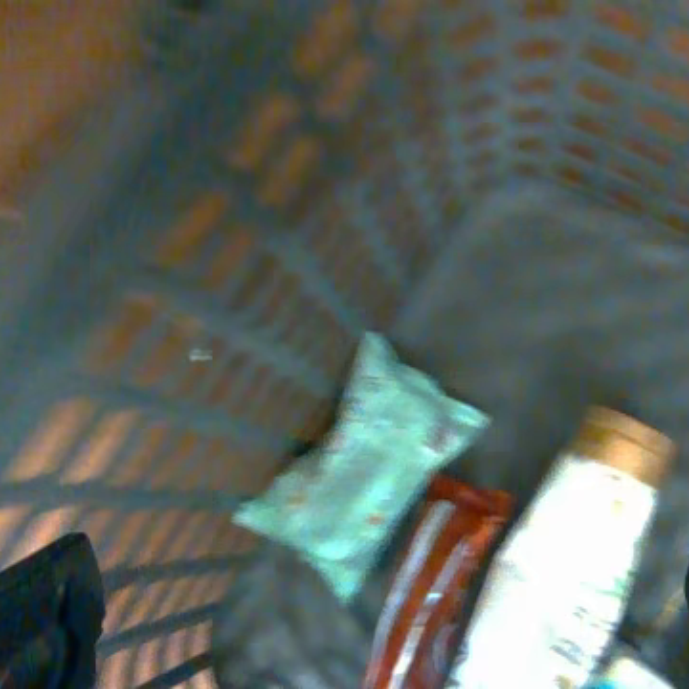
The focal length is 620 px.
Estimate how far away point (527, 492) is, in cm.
35.2
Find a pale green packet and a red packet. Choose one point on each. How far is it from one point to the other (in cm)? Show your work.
Pale green packet: at (333, 504), depth ≈ 31.8 cm
Red packet: at (466, 513), depth ≈ 33.2 cm
Gap in the image plane ≈ 7.0 cm
Depth gap = 33.2 - 31.8 = 1.4 cm
Total distance = √(gap in the image plane² + depth gap²) = √(7.0² + 1.4²) = 7.1 cm
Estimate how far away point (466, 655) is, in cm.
30.8
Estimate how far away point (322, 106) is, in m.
0.209
